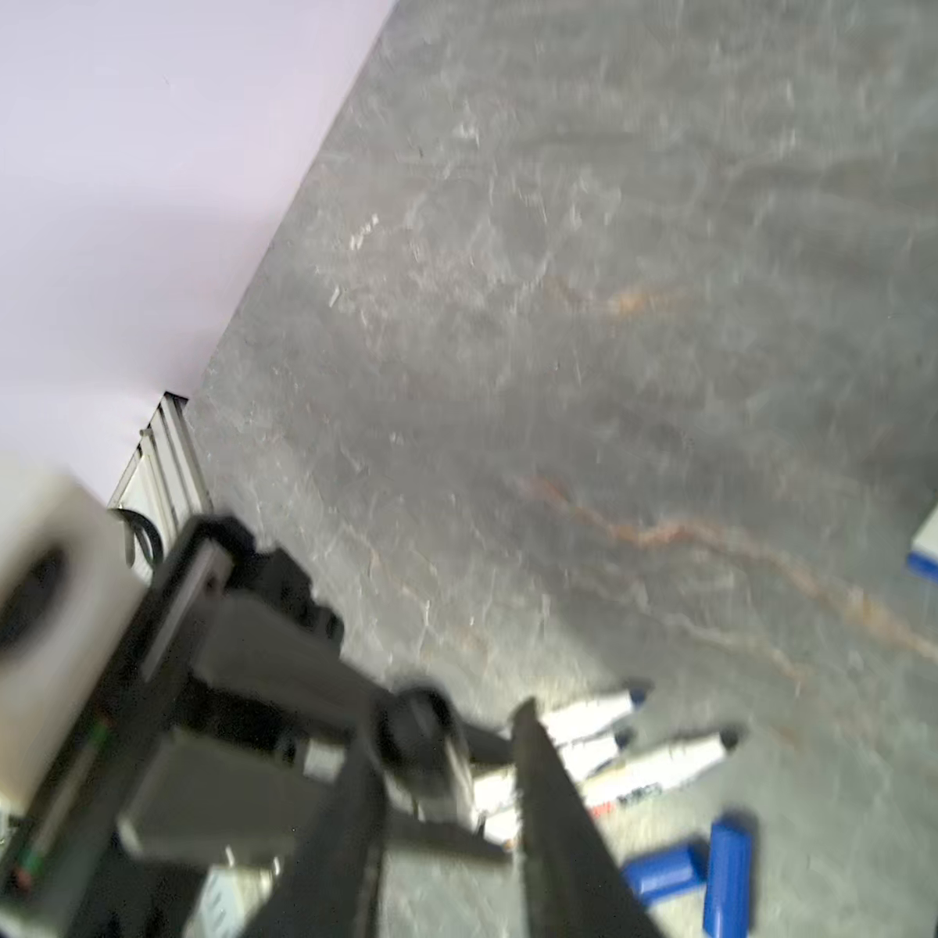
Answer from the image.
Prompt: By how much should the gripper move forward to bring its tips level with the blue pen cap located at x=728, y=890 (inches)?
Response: I'd say 1.4 in.

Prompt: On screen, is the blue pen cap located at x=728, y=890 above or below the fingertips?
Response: In the photo, the blue pen cap located at x=728, y=890 is below the fingertips.

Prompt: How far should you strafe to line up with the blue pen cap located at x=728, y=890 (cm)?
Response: Roughly 9.7 cm to the right for the blue pen cap located at x=728, y=890.

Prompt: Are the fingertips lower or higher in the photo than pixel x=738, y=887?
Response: In the photo, the fingertips appear higher than pixel x=738, y=887.

